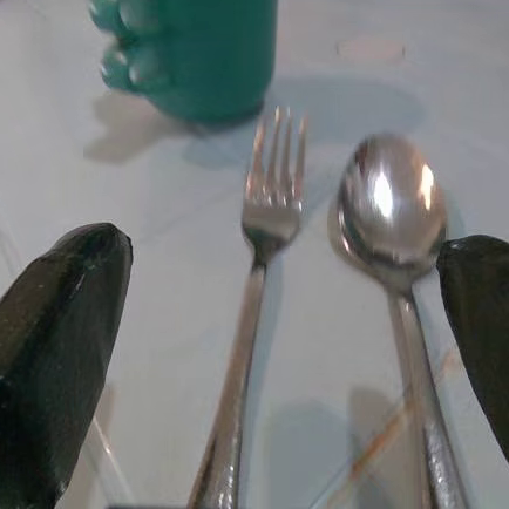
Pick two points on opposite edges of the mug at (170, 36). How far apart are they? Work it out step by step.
Real size ≈ 7.8 cm
Edges: (112, 36), (275, 36)
Apparent size = 275 − 112 = 163 px
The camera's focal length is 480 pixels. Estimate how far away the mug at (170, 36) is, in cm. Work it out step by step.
Depth = focal length × real size / apparent size = 480 × 7.8 / 163 = 23.0 cm
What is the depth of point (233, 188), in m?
0.208
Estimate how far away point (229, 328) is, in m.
0.151
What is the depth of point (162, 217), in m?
0.194
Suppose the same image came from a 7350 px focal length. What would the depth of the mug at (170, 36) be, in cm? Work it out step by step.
Depth = focal length × real size / apparent size = 7350 × 7.8 / 163 = 351.7 cm
